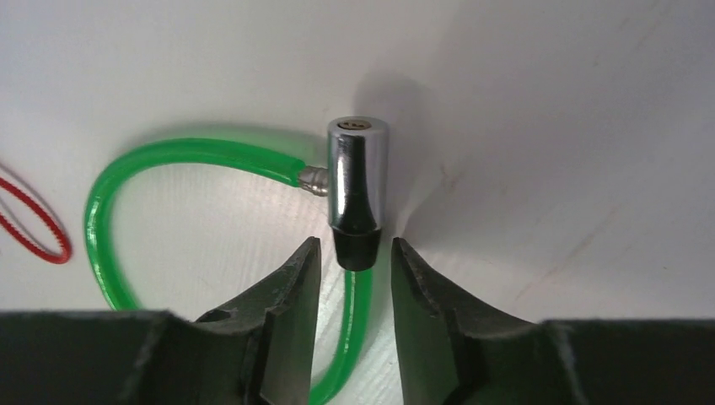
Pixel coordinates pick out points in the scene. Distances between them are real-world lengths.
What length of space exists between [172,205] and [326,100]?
0.118 m

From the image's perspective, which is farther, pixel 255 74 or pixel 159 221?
pixel 159 221

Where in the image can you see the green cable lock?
(110, 179)

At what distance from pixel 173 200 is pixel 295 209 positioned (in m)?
0.079

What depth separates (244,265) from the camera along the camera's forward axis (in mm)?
200

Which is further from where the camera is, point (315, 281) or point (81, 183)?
point (81, 183)

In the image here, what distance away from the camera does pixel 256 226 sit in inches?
7.18

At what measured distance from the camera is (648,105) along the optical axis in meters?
0.102

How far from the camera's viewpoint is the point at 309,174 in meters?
0.146

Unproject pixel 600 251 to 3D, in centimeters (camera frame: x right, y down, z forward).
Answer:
(8.3, 1.7, 12.5)

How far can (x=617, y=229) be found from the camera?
120 mm

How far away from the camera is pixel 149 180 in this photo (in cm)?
19.8

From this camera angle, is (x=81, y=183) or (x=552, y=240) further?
(x=81, y=183)

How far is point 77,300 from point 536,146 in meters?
0.370

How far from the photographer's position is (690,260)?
115 millimetres

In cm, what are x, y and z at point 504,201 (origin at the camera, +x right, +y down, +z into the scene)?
(5.1, 0.0, 12.9)

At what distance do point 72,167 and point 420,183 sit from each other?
0.710 feet

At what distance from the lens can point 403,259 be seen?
11.7 cm
